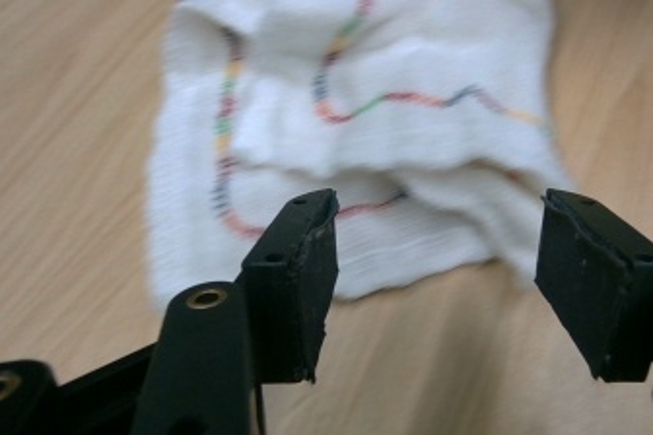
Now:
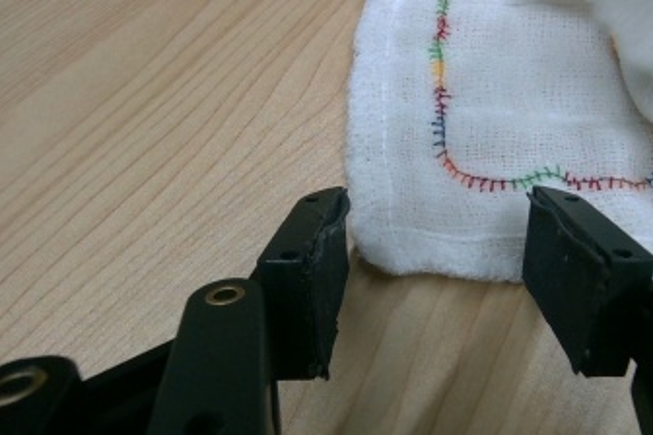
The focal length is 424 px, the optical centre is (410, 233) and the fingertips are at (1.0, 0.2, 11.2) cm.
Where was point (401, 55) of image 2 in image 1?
[191, 136]
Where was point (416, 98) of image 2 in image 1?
[202, 171]
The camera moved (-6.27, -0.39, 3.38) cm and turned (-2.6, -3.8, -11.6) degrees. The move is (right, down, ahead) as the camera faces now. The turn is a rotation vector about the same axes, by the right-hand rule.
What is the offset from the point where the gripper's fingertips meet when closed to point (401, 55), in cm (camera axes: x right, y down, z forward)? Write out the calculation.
In image 1: (191, 136)
Lens distortion: small
Without the rotation = (191, 136) rotated by (2.6, 3.8, 11.6) degrees = (248, 80)
Parallax in x = 248 - 401 = -153 px
Pixels from centre = 248 - 410 = -162 px
Depth = (focal length * move right - pixels from centre * move ahead) / parallax = (424 * (-6.27) - (-162) * 3.38) / (-153) = (-2658.48 - (-547.56)) / (-153) = -2110.92 / (-153) = 13.8 cm
Right of the camera = (x - centre x) * depth / focal length = (401 - 410) * 13.8 / 424 = -0.3 cm
Down from the camera = (y - centre y) * depth / focal length = (55 - 233) * 13.8 / 424 = -5.8 cm
From the fingertips = (right, down, depth) - fingertips = (-0.3, -5.8, 13.8) - (1.0, 0.2, 11.2) = (-1.3, -6.0, 2.6) cm
Between the fingers? no
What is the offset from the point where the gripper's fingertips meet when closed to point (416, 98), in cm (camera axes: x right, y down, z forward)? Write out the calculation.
In image 1: (202, 171)
Lens distortion: small
Without the rotation = (202, 171) rotated by (2.6, 3.8, 11.6) degrees = (252, 116)
Parallax in x = 252 - 416 = -164 px
Pixels from centre = 252 - 410 = -158 px
Depth = (focal length * move right - pixels from centre * move ahead) / parallax = (424 * (-6.27) - (-158) * 3.38) / (-164) = (-2658.48 - (-534.04)) / (-164) = -2124.44 / (-164) = 13.0 cm
Right of the camera = (x - centre x) * depth / focal length = (416 - 410) * 13.0 / 424 = 0.2 cm
Down from the camera = (y - centre y) * depth / focal length = (98 - 233) * 13.0 / 424 = -4.1 cm
From the fingertips = (right, down, depth) - fingertips = (0.2, -4.1, 13.0) - (1.0, 0.2, 11.2) = (-0.8, -4.3, 1.8) cm
Between the fingers? no
